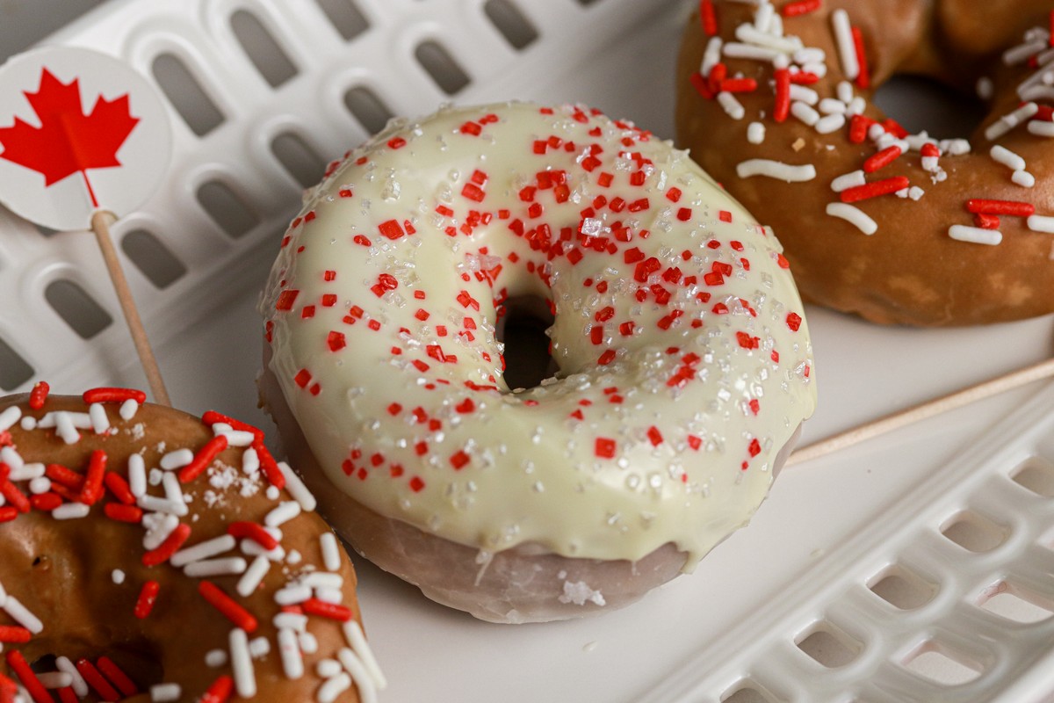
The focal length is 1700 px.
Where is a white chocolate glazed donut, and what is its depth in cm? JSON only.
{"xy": [615, 331], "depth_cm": 27.1}
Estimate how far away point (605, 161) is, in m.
0.283
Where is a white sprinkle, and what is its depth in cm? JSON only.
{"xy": [776, 170], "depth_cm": 29.8}
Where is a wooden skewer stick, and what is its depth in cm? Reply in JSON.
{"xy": [127, 305], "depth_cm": 29.0}
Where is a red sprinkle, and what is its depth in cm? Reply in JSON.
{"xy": [875, 189], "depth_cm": 29.2}
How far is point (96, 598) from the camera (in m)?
0.247
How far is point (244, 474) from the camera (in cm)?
24.9
